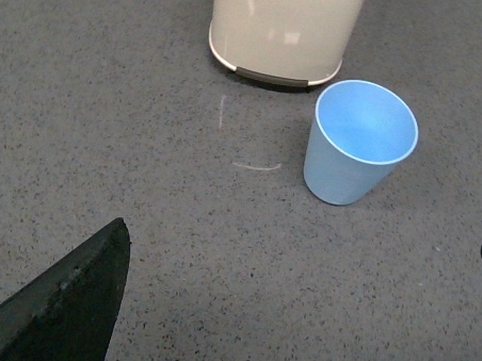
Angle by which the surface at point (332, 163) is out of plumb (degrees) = 9
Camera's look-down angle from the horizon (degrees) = 57
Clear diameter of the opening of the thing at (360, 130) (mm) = 75
